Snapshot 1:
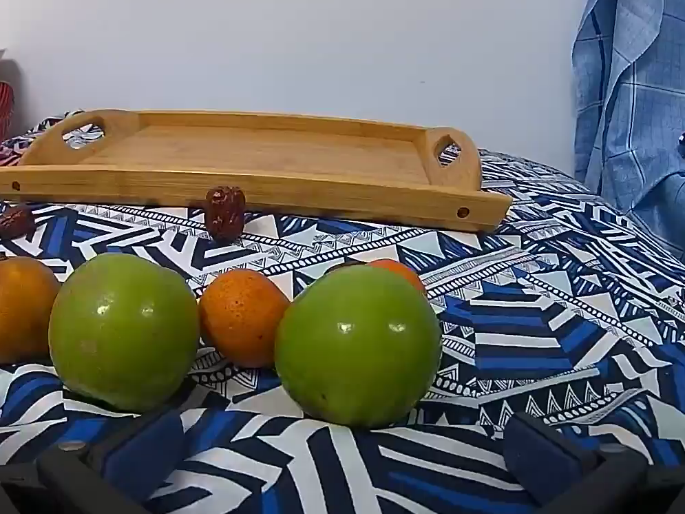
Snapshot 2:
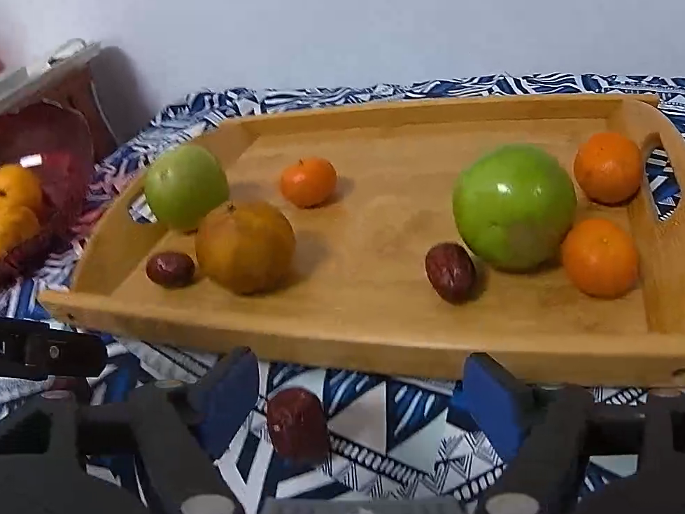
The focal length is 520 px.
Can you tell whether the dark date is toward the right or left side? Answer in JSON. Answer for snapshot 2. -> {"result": "right"}
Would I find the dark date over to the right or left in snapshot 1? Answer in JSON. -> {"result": "left"}
